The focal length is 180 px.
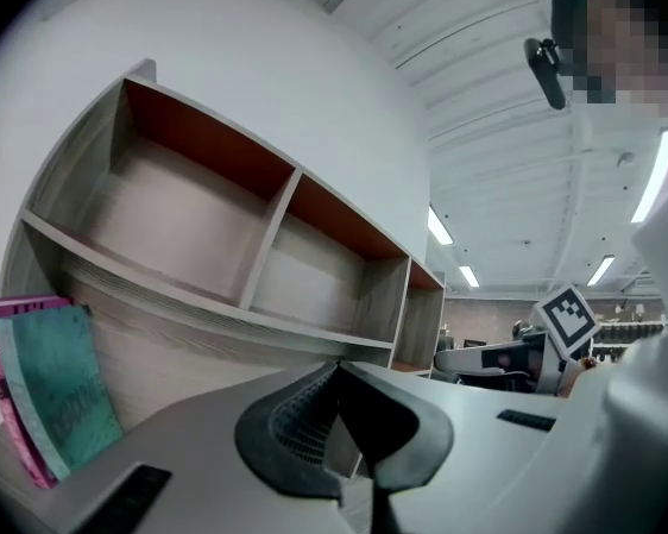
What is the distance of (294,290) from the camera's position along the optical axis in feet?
1.204

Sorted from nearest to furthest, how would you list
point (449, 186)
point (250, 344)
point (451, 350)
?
point (451, 350), point (250, 344), point (449, 186)

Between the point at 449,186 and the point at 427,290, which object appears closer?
the point at 427,290

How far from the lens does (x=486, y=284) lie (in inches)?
156.46

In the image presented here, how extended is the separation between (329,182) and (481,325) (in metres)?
5.601

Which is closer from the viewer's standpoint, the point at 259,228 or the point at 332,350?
the point at 259,228

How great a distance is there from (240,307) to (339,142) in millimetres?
518

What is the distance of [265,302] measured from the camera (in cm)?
32.8

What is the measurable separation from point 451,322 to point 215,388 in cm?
582.7

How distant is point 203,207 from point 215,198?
0.028 meters

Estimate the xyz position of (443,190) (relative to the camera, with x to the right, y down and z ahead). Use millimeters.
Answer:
(1432, -1012, 2053)

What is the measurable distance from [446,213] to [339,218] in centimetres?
276.4

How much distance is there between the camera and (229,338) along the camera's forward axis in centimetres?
27.9

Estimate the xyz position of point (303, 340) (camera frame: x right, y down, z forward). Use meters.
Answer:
(-0.063, 0.153, 0.353)

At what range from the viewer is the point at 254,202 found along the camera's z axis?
32.7cm

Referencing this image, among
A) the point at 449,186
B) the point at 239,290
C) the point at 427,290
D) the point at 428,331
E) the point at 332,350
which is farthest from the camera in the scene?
the point at 449,186

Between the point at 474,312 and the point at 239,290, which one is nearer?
the point at 239,290

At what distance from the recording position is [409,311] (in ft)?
1.987

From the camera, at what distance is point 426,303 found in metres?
0.569

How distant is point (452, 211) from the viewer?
91.14 inches

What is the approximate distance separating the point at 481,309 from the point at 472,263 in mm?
1803

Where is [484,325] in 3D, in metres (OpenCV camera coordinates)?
(4.071, 1.534, 3.862)

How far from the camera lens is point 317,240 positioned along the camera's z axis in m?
0.410
